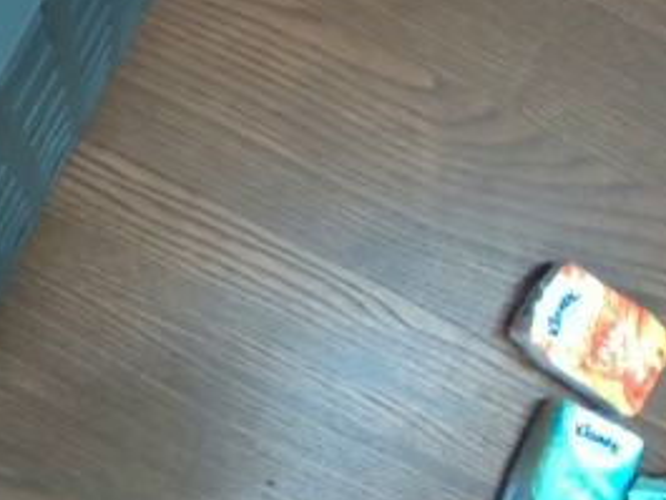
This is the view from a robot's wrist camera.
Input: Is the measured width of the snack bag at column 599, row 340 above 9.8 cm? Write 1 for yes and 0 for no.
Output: 0
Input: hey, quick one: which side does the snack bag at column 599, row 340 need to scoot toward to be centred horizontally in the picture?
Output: left
